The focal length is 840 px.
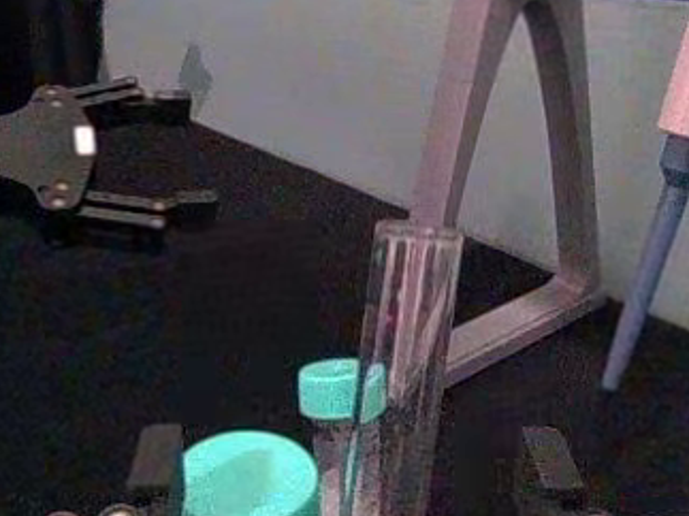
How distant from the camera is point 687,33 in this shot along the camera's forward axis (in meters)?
0.276

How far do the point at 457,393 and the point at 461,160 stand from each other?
0.123 meters

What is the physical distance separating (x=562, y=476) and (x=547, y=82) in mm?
315

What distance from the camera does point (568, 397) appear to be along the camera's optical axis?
1.418ft

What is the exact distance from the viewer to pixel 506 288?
0.541m

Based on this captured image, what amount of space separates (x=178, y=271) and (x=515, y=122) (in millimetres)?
244

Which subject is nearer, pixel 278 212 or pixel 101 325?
pixel 101 325

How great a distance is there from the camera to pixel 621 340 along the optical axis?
31.7cm

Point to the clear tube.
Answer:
(402,410)

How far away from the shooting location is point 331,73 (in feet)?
2.239

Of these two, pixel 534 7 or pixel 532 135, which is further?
pixel 532 135

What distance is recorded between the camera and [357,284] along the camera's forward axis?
54.3 centimetres

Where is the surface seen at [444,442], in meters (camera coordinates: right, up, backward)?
(0.046, -0.085, -0.402)

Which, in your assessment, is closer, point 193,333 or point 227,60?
point 193,333

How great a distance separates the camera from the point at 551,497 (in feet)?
0.495

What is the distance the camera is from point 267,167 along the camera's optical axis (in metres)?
0.741

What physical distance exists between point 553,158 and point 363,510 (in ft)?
0.993

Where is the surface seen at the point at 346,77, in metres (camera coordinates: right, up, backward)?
(0.001, 0.146, -0.670)
